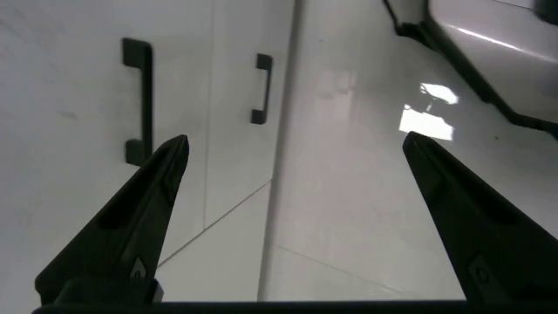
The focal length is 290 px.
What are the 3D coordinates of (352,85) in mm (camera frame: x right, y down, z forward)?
(143, -151, 560)

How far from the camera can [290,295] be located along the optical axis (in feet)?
2.435

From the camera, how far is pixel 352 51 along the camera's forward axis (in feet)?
1.791

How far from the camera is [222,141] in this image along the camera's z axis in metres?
0.324

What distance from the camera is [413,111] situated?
52.3 centimetres

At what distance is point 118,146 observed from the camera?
21.2 cm

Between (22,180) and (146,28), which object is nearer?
(22,180)

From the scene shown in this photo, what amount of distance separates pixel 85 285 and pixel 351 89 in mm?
558

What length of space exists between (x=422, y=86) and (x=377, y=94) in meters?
0.077

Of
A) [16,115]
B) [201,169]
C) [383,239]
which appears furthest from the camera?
[383,239]

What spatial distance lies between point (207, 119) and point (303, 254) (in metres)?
0.498

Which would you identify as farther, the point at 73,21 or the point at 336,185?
the point at 336,185

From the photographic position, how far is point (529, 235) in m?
0.077

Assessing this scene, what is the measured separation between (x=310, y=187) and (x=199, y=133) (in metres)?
0.398

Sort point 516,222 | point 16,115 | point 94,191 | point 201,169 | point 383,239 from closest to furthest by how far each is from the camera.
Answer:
point 516,222
point 16,115
point 94,191
point 201,169
point 383,239

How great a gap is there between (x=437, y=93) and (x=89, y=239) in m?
0.555

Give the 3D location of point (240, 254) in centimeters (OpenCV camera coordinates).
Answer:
(-5.8, 13.5, 43.3)

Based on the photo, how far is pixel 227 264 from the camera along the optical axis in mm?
409

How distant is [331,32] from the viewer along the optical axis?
0.553 m

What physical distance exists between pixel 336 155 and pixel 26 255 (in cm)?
51.5

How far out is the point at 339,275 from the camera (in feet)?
2.184

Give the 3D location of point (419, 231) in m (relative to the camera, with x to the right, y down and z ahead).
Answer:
(0.276, 0.132, 0.567)

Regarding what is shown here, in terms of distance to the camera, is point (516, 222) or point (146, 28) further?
point (146, 28)
